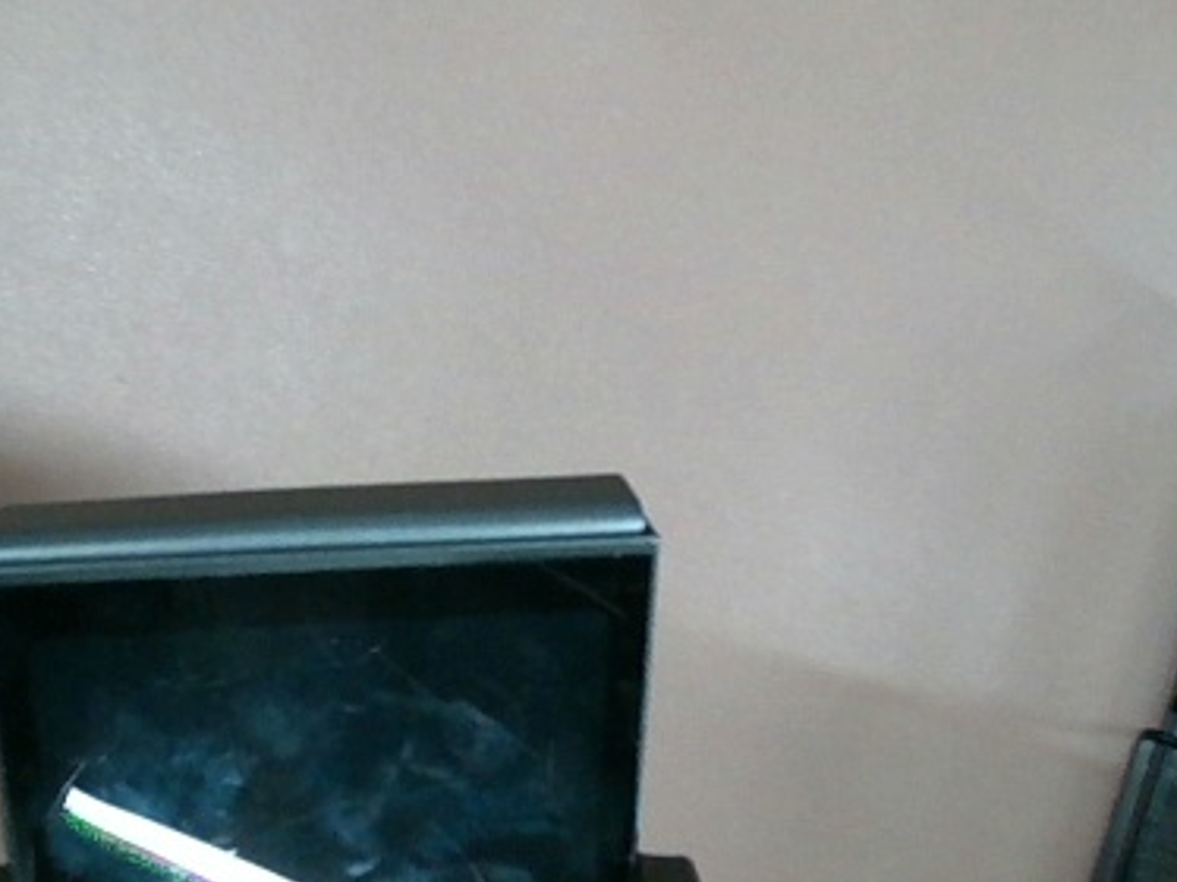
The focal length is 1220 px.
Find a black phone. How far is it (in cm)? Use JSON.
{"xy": [319, 735], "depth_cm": 13.5}
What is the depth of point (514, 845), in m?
0.142
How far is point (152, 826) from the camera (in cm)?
13.6
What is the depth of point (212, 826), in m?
0.137
